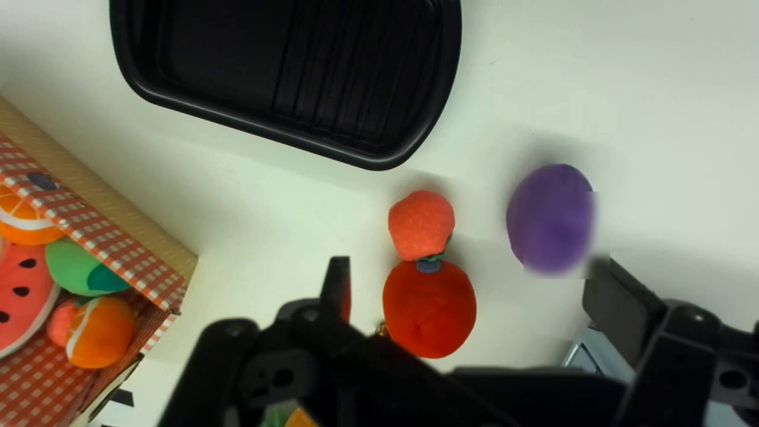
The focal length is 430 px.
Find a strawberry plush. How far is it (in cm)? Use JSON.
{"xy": [421, 224], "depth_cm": 34.1}
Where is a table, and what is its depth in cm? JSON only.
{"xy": [267, 207], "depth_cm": 39.2}
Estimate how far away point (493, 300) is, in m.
0.409
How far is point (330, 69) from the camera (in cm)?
35.0
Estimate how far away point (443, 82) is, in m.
0.329
